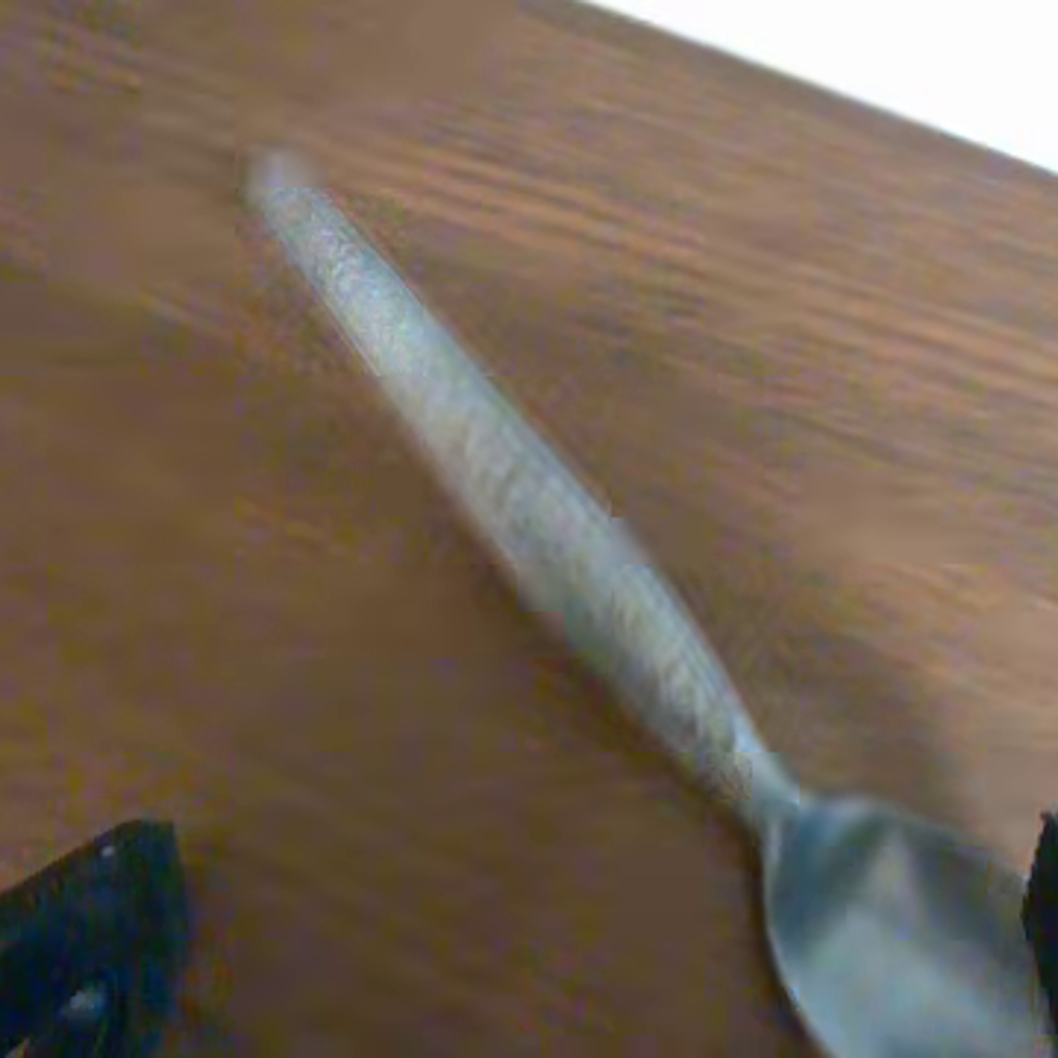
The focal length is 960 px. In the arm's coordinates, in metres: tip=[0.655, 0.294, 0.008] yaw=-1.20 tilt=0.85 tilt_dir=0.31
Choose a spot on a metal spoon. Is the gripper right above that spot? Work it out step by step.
Metal spoon: at (551, 559)
Spot straight below the gripper: (598, 874)
Gap right in the image: about -0.007 m
Gap up in the image: about 0.037 m
Image right, in the arm's axes = (cos(yaw), sin(yaw)) = (cos(-1.20), sin(-1.20)) = (0.362, -0.932)
Image up, in the arm's axes = (-sin(yaw), cos(yaw)) = (0.932, 0.362)
Move = gap right * image right + gap up * image up = -0.007 * (0.362, -0.932) + 0.037 * (0.932, 0.362) = (0.032, 0.020) m
Goal = tip + move = (0.655, 0.294) + (0.032, 0.020) = (0.687, 0.314) m
Length of the move = sqrt(0.032^2 + 0.020^2) = 0.038 m
Lined up (within 0.02 m)? 0.038 >= 0.02, so no
